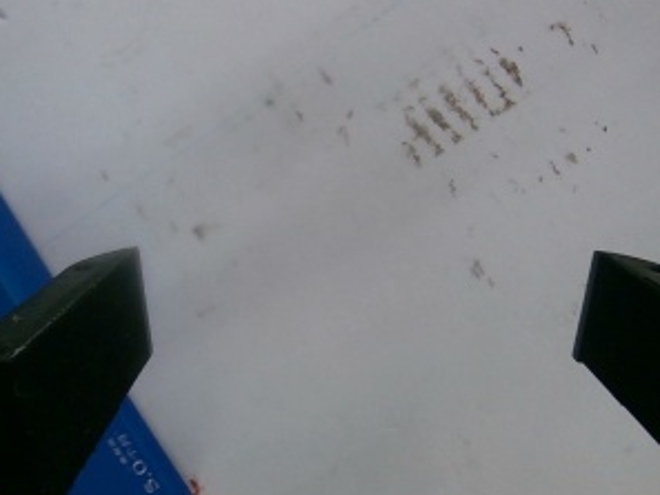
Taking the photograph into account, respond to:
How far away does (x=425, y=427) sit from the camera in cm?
25.2

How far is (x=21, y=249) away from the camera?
0.767 ft

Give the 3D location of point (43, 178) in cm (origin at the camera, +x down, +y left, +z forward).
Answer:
(-3.6, 15.1, 24.8)

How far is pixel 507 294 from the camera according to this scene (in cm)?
25.2

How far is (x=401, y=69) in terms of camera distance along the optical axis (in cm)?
25.0

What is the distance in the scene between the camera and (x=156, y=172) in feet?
0.82

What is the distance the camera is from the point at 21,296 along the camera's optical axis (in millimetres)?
211

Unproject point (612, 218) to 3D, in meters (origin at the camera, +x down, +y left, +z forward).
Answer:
(-0.015, -0.145, 0.253)

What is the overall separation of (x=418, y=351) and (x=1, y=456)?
0.21 metres

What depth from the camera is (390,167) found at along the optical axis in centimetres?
25.1

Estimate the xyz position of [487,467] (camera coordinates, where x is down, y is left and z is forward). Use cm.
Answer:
(11.5, -8.2, 25.3)

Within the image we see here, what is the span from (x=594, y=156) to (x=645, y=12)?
7.8cm

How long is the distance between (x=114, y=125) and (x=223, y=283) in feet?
0.33

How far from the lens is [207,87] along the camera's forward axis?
0.817ft

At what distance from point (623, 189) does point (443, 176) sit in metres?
0.09

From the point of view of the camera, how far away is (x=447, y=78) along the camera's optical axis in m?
0.25

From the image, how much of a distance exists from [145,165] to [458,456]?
0.733ft

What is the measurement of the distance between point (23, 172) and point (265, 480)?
207 mm
